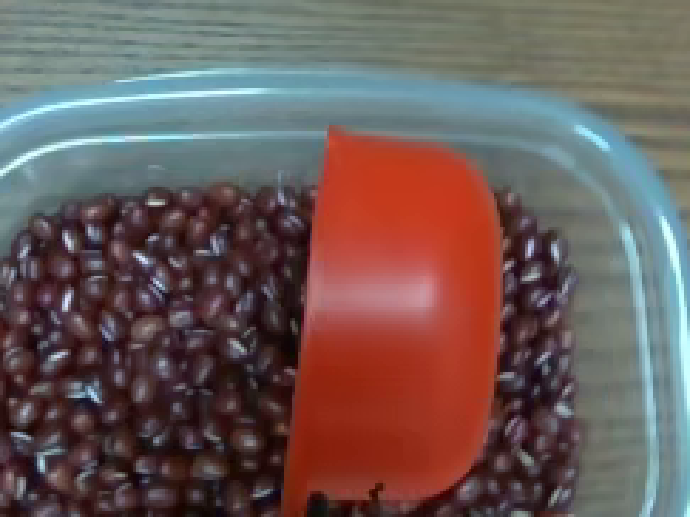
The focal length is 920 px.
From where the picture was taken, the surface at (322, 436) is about 12.7 centimetres away.
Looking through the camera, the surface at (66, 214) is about 20.3 centimetres away.
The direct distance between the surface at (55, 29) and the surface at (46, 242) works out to 7.4 centimetres.
